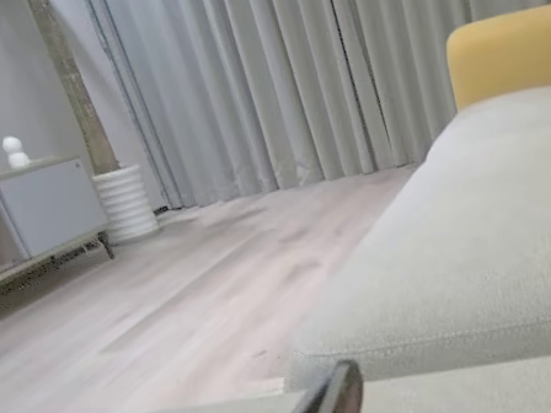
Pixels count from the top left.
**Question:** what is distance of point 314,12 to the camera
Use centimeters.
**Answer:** Around 368.5 cm.

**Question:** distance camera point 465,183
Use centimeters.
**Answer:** Depth: 98.1 cm.

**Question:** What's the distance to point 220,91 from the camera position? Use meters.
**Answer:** Maybe 3.983 m.

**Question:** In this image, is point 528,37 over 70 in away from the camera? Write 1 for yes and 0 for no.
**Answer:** 1

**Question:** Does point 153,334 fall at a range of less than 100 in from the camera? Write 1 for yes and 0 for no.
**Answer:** 1

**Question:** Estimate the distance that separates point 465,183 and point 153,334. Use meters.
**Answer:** Somewhere around 1.200 m.

